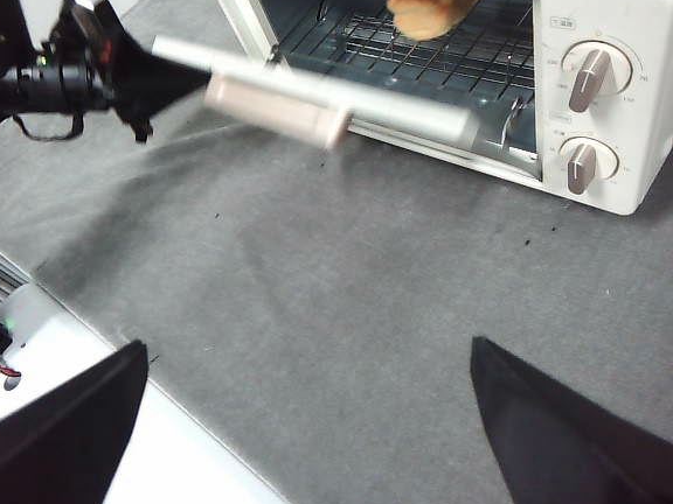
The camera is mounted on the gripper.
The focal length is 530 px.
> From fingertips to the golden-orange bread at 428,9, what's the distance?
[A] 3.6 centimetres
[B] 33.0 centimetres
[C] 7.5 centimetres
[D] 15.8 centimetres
B
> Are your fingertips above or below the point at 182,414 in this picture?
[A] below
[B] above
B
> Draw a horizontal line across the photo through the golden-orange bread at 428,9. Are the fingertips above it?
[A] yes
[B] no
B
